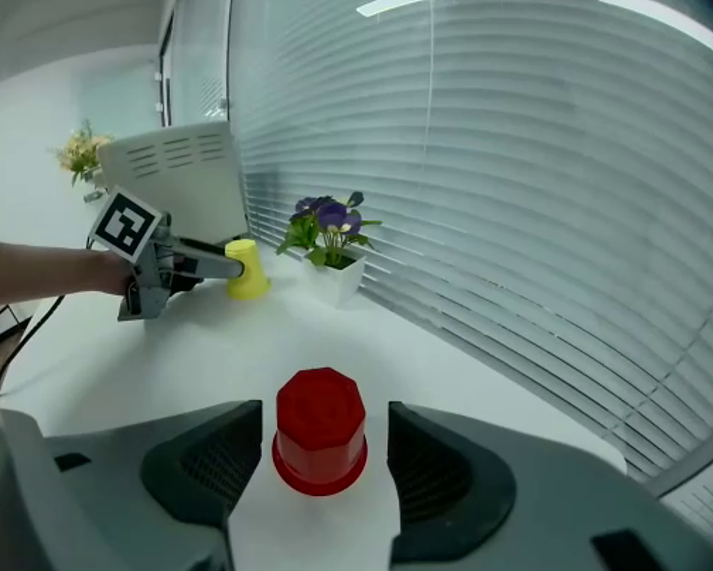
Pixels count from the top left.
sensor-to-point at column 205, row 273 distance:
22.8 centimeters
the point at column 251, row 349 z distance from camera:
21.3 centimeters
deeper object, the point at column 180, row 402 vs the upside-down red plastic cup at column 320, row 434:
the point at column 180, row 402
dist the point at column 173, row 410 to the upside-down red plastic cup at column 320, row 434:
16.4 centimeters
the point at column 180, row 402 → the point at column 205, row 273 length:
15.6 centimeters
sensor-to-point at column 173, row 410 distance:
13.4 centimeters
sensor-to-point at column 153, row 332 distance:
20.4 centimeters
greater camera distance (the point at column 466, row 136, the point at column 300, row 298):
the point at column 300, row 298
